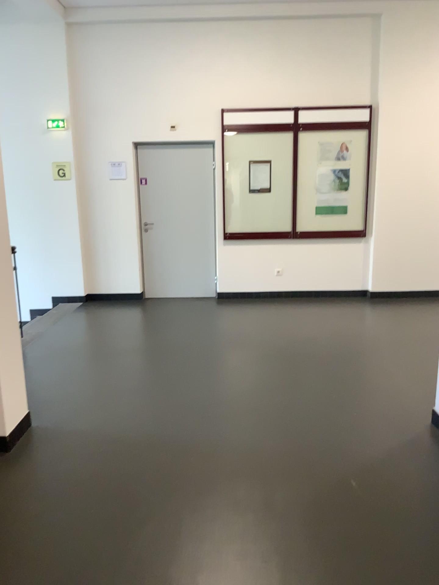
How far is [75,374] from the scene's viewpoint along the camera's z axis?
3.84 m

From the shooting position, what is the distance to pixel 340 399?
11.0 ft

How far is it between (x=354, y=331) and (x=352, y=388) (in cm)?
143

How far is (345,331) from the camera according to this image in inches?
193

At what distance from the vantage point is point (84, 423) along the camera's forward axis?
121 inches

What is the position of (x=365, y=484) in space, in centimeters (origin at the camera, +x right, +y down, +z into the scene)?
(71, 95, 240)

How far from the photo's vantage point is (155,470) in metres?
2.54

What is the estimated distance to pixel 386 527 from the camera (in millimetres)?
2100

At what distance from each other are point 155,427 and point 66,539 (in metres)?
1.00

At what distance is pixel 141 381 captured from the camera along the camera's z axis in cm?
371

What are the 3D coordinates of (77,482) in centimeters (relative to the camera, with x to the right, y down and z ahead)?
(-72, 96, 245)

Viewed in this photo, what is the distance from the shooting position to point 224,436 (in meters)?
2.88

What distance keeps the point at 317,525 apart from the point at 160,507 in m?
0.71

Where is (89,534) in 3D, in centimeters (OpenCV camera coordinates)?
(-56, 104, 208)

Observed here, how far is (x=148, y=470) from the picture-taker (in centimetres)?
254

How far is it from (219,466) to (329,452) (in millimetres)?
618
